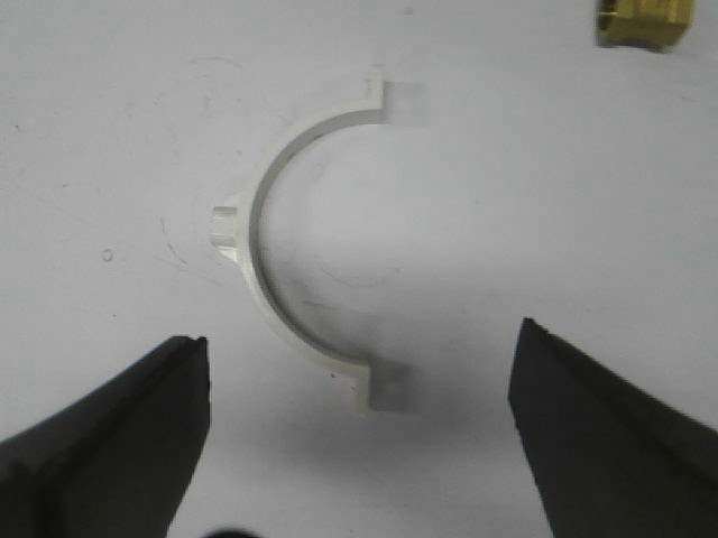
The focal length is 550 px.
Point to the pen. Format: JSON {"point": null}
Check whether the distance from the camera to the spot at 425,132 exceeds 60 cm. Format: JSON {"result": false}
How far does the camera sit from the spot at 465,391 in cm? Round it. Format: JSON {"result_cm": 25}
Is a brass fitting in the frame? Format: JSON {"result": true}
